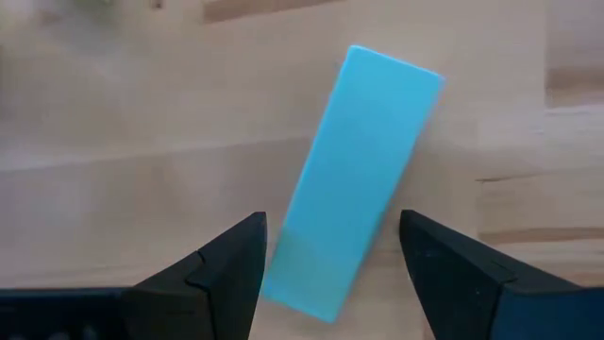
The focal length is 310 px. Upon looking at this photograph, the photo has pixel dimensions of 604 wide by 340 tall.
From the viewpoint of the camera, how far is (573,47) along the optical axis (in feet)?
0.319

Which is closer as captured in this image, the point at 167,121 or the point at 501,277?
the point at 501,277

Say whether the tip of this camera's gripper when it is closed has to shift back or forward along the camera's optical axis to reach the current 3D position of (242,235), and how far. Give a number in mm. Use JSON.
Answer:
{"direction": "back", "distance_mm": 24}

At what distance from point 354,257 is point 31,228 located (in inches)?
5.78

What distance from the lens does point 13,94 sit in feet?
0.419

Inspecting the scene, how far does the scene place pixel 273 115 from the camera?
11.4 centimetres

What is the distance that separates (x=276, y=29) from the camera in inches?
4.28

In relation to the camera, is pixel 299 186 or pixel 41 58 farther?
pixel 41 58

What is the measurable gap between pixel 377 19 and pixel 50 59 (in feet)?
0.426

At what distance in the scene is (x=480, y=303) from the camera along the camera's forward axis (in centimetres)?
6.4

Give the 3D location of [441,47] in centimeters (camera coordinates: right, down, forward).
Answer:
(4.5, -4.2, 10.2)

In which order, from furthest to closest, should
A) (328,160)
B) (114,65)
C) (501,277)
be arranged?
1. (114,65)
2. (328,160)
3. (501,277)

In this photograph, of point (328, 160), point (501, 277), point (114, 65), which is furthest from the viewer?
point (114, 65)

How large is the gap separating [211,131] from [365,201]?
0.212 ft

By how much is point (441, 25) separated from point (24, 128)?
17.2 cm

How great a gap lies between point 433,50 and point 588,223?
81 millimetres

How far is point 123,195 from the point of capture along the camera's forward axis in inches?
5.07

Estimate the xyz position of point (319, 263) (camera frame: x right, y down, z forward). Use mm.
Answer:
(4, 31, 102)

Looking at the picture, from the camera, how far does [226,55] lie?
0.113 meters

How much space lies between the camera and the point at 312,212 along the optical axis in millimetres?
100

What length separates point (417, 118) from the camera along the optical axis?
91mm

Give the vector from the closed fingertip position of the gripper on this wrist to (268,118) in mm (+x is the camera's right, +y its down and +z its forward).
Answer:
(-25, -38, 6)

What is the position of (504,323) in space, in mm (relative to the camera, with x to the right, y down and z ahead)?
(37, 29, 57)

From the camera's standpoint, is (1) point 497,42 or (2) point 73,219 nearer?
(1) point 497,42

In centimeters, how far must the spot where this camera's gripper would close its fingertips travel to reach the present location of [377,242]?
2.0

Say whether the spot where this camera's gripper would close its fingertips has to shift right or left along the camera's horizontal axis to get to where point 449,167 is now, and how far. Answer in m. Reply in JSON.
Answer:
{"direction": "right", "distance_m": 0.040}
